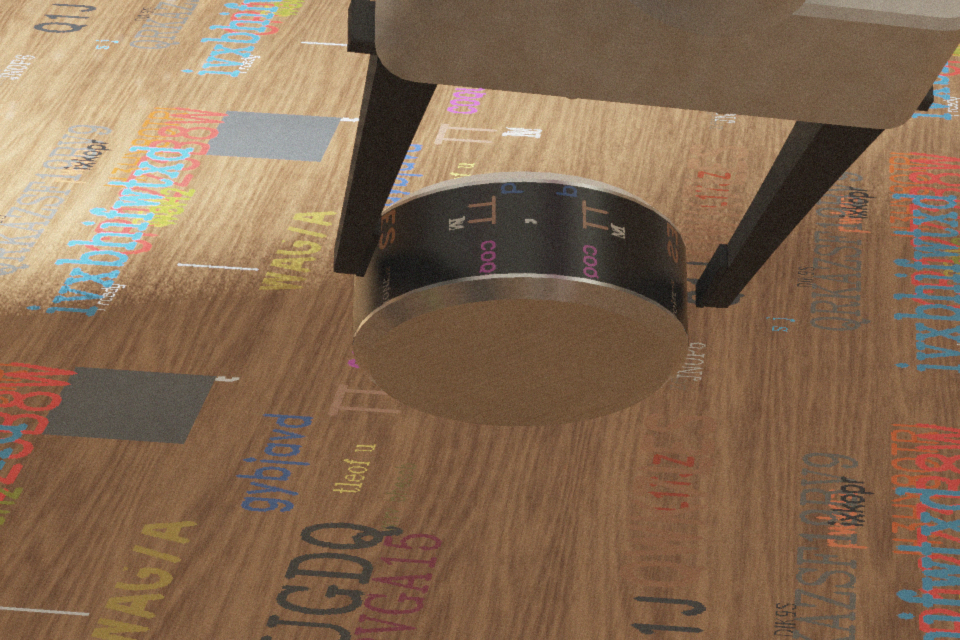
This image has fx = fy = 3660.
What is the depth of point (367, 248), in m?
0.896
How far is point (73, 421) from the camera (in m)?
1.259
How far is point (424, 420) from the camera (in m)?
1.270
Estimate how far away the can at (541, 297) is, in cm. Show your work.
Actual span ≈ 8.3 cm
Endpoints: (353, 303), (686, 294)
Apparent span = √((686 - 353)² + (303 - 294)²) = 333 px
Depth = focal length × actual span / apparent span = 3660 × 8.3 / 333 = 91.2 cm
